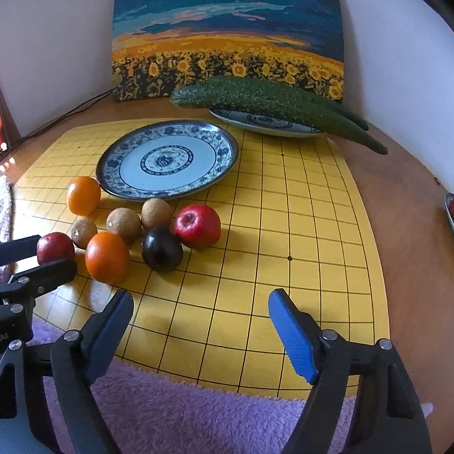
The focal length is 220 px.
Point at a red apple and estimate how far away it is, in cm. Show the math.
Location: (198, 222)
Opposite edges: (188, 206), (208, 246)
Size in the image = sqrt((208 - 188)^2 + (246 - 206)^2) = 45 px
True size: about 2.9 cm
Depth = focal length * true size / size in the image = 220 * 2.9 / 45 = 14.2 cm
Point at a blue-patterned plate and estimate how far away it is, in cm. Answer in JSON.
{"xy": [167, 159], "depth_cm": 21.8}
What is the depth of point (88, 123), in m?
0.335
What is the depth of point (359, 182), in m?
0.199
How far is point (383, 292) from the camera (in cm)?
12.2
